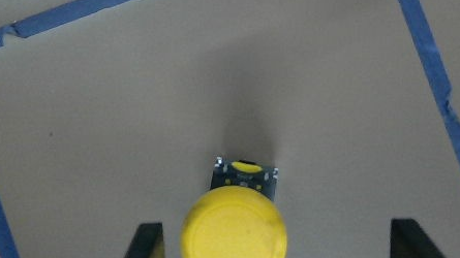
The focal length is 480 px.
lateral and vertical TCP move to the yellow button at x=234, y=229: left 0.5 in, then up 0.0 in
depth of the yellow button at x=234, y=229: 6.7 in
